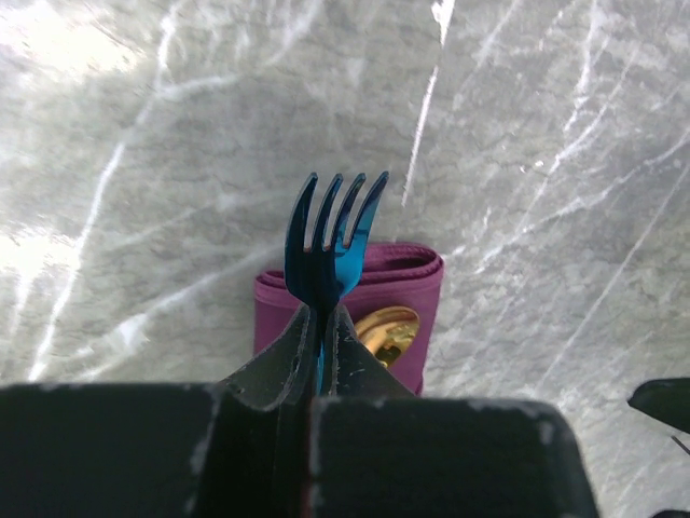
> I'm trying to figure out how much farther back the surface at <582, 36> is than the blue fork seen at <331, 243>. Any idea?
Approximately 9.2 cm.
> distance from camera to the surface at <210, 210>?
Approximately 16.9 cm.
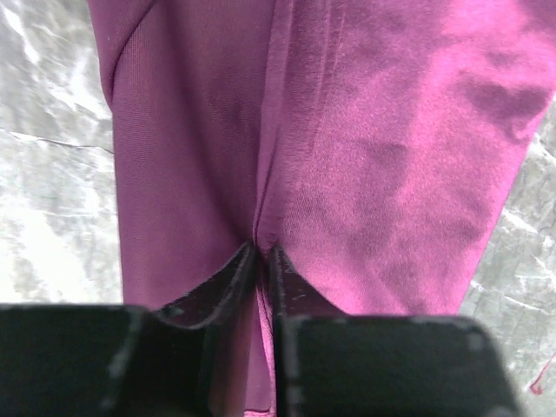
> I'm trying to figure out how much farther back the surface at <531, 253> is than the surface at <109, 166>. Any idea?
Approximately 2.3 cm.
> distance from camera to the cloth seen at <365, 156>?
Approximately 13.8 cm.
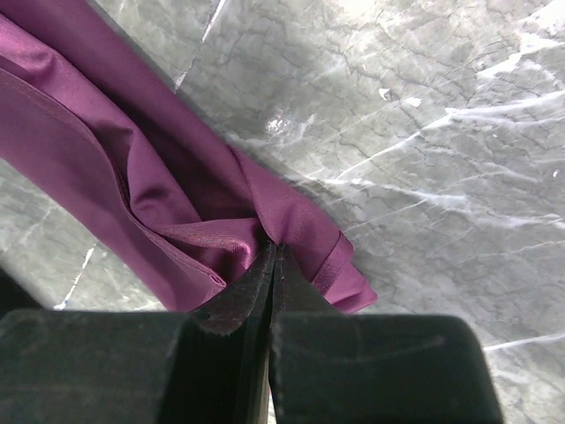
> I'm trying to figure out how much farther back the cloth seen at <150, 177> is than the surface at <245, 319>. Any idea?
Approximately 7.6 cm.
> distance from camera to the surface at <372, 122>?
Approximately 13.3 cm.
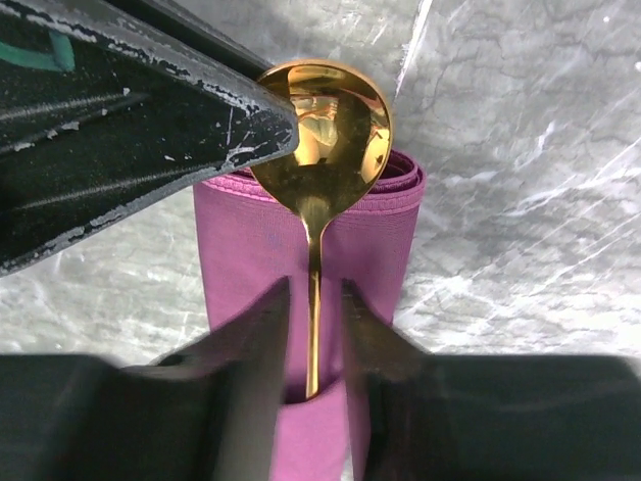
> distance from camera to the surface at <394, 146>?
Approximately 14.7 cm.
